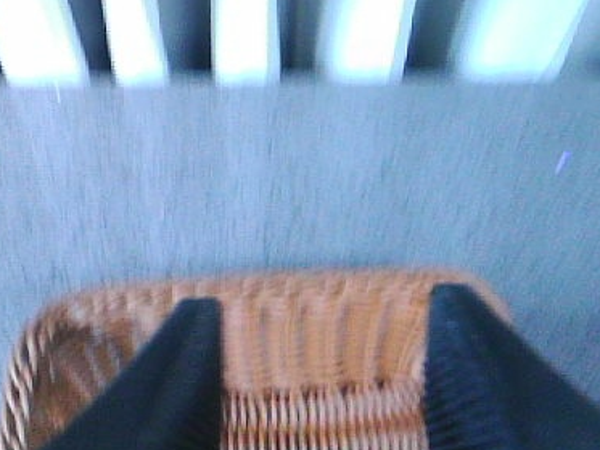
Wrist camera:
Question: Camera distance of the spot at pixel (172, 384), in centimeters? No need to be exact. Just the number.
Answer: 8

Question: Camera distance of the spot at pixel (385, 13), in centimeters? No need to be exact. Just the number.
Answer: 52

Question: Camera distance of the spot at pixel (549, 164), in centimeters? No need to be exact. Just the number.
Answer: 55

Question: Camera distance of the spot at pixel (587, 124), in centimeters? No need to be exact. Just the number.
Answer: 57

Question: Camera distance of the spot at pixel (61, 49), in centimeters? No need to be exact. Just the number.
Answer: 54

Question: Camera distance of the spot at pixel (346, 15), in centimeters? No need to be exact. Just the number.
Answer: 53

